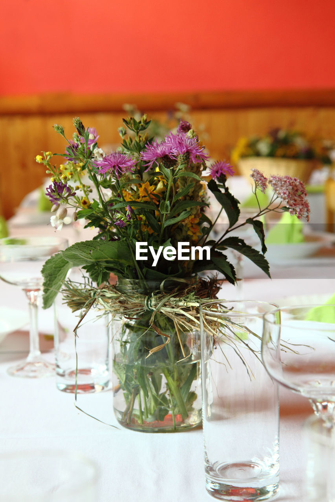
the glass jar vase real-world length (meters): 0.142
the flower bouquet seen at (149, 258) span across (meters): 0.242
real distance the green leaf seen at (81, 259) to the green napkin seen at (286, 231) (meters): 0.837
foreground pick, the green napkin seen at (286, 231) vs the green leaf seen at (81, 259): green leaf
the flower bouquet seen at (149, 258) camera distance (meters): 0.800
